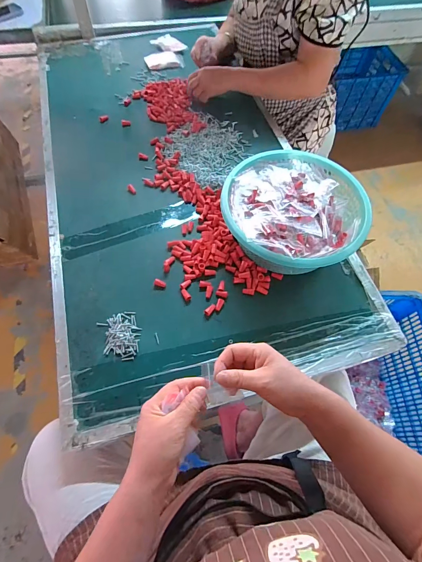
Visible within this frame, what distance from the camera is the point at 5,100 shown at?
1.894 meters

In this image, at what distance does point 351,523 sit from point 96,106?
1.000 meters

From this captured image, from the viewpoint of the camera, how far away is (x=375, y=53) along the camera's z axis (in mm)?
1939

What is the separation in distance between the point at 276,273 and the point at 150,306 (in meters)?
0.254

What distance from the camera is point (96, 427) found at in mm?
473

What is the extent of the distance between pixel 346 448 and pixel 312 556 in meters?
0.160

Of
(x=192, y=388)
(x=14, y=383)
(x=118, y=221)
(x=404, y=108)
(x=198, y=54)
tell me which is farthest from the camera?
(x=404, y=108)

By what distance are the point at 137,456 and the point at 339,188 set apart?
0.590 meters

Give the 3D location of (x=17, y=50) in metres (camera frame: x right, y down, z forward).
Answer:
(-1.348, -1.613, 2.134)

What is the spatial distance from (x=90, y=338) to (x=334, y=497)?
451mm

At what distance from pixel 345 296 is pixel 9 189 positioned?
1.303 m

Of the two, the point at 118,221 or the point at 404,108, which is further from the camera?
the point at 404,108

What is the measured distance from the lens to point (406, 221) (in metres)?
1.621

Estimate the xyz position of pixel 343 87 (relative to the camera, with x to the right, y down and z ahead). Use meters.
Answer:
(0.787, -1.154, 1.818)

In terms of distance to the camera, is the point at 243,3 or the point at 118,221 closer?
the point at 118,221

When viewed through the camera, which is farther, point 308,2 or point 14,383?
point 14,383

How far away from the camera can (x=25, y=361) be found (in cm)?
123.6

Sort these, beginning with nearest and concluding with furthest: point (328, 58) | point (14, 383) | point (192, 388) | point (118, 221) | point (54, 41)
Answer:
point (192, 388)
point (118, 221)
point (328, 58)
point (54, 41)
point (14, 383)

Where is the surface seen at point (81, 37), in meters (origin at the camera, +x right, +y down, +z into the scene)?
(-0.427, -0.802, 1.005)

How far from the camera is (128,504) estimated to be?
30.6 centimetres

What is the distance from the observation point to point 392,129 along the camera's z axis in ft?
6.299

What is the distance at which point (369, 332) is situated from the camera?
0.556 m

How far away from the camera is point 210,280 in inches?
23.43
